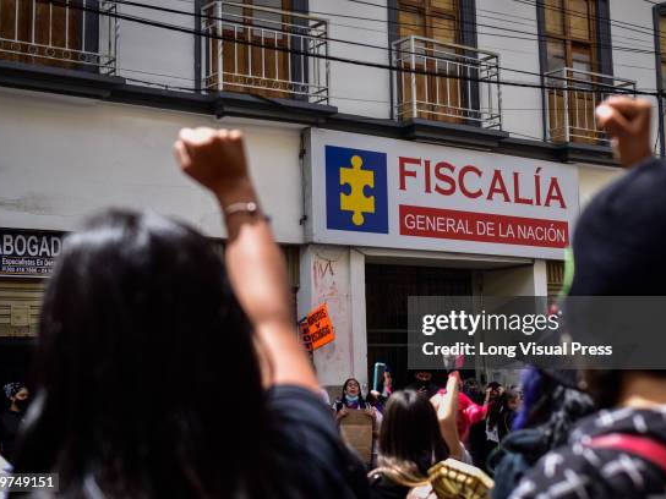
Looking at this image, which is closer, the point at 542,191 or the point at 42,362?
the point at 42,362

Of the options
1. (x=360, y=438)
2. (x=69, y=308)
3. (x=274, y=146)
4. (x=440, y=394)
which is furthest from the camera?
(x=274, y=146)

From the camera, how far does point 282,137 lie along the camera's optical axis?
13.4 metres

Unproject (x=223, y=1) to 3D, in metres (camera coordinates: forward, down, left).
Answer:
(12.75, -3.06, 1.35)

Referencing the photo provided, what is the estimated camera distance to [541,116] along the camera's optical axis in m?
15.8

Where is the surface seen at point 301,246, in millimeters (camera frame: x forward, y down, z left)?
(13370, -40, 403)

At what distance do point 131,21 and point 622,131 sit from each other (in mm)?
10834

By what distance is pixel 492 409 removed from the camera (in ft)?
37.8

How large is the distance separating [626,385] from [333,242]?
11.8 metres

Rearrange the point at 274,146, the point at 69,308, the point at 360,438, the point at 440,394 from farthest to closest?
the point at 274,146, the point at 360,438, the point at 440,394, the point at 69,308

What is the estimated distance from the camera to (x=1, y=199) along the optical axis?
11.2 meters

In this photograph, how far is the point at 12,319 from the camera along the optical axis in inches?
448

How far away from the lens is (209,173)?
64.1 inches

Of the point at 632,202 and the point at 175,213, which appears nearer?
the point at 632,202

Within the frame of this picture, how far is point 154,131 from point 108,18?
140 cm

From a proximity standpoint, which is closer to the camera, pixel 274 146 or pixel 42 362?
pixel 42 362

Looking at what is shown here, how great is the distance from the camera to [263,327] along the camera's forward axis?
62.0 inches

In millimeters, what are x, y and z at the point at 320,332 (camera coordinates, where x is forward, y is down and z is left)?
(12501, 999, 155)

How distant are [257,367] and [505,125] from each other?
14316 mm

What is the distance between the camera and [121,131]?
12.1 meters

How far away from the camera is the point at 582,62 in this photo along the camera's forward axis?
54.5ft

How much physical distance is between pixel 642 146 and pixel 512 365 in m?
13.3

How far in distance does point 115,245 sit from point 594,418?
0.70m
